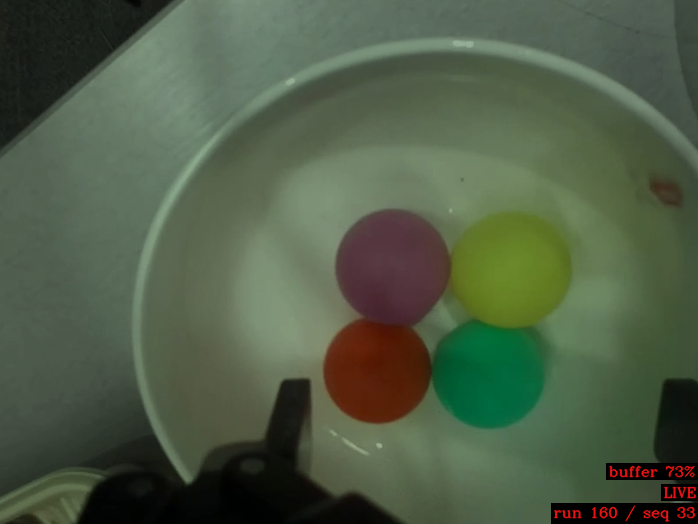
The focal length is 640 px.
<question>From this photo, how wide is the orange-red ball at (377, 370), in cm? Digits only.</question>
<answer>4.0</answer>
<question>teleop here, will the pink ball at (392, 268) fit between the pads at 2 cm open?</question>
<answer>No.</answer>
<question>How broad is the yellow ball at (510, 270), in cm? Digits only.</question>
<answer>4.0</answer>
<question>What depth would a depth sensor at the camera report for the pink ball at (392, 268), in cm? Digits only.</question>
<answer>21.3</answer>
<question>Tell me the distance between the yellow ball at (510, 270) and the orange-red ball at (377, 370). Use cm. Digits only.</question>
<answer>5.9</answer>
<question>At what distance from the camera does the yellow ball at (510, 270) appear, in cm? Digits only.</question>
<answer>20.9</answer>
